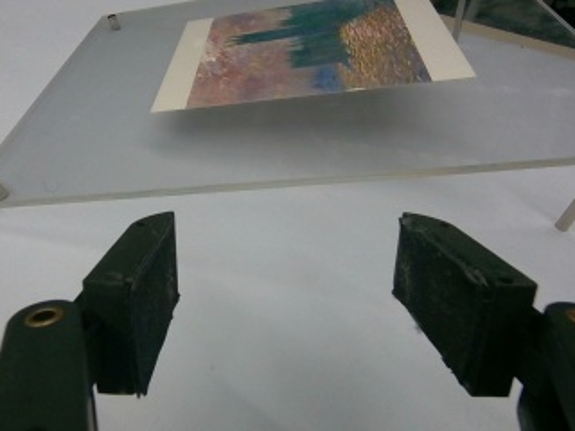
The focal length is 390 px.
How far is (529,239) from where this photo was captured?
0.714ft

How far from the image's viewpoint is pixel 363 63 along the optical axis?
23.1 cm

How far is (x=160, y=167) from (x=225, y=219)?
5.8 centimetres

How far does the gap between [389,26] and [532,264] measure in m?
0.166

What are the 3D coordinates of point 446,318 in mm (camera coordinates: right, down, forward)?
(32, 21, 81)

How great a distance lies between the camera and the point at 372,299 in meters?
0.185

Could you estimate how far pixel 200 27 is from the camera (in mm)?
297

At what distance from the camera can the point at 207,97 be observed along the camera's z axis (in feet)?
0.739

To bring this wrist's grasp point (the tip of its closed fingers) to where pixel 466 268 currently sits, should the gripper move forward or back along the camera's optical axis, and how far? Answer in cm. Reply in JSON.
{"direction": "back", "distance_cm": 3.7}

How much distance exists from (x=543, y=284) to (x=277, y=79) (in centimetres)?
17.4

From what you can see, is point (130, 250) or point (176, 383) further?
point (176, 383)

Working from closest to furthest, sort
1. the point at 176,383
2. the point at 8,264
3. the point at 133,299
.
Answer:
the point at 133,299 → the point at 176,383 → the point at 8,264

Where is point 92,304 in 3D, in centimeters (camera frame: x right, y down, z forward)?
(-3.4, 1.5, 6.4)

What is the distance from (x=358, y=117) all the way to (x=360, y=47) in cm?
5.2

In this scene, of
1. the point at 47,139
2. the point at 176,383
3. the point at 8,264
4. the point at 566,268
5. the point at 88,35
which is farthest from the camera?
the point at 88,35

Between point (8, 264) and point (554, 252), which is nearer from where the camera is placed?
point (8, 264)

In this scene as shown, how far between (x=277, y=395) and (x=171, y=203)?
115 millimetres

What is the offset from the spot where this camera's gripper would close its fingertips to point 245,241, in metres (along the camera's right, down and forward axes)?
(-0.021, 0.007, 0.087)

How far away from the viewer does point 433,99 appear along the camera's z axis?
307 millimetres

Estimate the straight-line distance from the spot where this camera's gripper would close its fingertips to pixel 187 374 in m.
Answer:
0.080

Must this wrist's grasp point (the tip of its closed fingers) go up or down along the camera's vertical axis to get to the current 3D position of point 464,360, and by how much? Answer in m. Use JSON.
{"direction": "down", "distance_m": 0.021}

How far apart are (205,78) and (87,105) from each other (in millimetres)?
96

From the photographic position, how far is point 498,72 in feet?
1.111

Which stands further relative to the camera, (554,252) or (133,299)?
(554,252)

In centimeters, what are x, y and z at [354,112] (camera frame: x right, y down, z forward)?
(4.8, -7.5, 28.7)

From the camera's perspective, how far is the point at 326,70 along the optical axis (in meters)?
0.230

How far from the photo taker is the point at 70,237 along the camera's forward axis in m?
0.191
